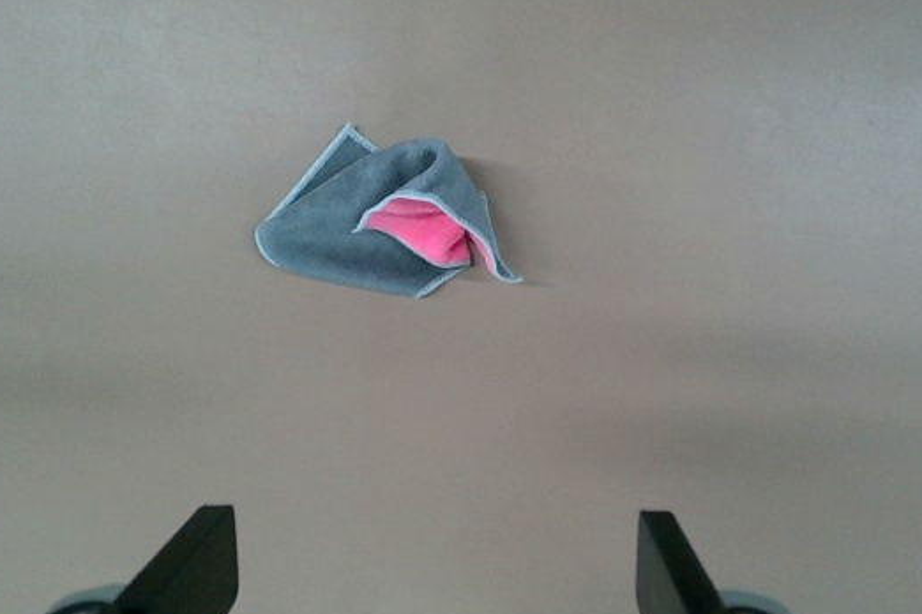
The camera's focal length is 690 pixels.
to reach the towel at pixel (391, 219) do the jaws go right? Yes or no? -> No.
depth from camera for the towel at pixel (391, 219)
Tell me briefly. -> Depth: 52 centimeters.
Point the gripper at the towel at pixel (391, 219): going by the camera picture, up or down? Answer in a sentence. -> Move up in the image.
